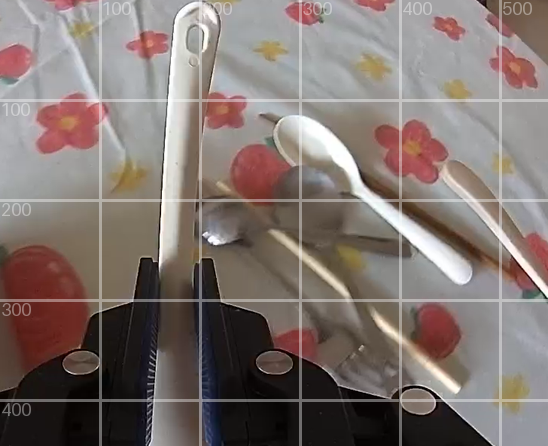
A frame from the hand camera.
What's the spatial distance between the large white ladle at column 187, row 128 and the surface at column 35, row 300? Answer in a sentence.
Measured point to point, the large white ladle at column 187, row 128 and the surface at column 35, row 300 are 165 mm apart.
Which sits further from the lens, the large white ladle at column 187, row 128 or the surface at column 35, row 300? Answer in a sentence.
Of the surface at column 35, row 300 and the large white ladle at column 187, row 128, the one farther from the camera is the surface at column 35, row 300.
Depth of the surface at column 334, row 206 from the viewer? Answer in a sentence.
From where the picture was taken, the surface at column 334, row 206 is about 281 mm away.
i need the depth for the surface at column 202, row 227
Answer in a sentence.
The distance from the camera to the surface at column 202, row 227 is 269 mm.
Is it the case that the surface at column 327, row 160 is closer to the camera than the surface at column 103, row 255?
No
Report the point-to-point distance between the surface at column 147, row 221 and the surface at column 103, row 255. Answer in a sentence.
The distance separating the surface at column 147, row 221 and the surface at column 103, row 255 is roughly 34 mm.
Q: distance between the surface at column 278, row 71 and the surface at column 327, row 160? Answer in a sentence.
In the real scene, the surface at column 278, row 71 and the surface at column 327, row 160 are separated by 91 mm, point to point.
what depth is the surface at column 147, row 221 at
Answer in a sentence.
In this image, the depth of the surface at column 147, row 221 is roughly 268 mm.
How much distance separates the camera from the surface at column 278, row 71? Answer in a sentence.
The surface at column 278, row 71 appears at a camera distance of 339 mm.
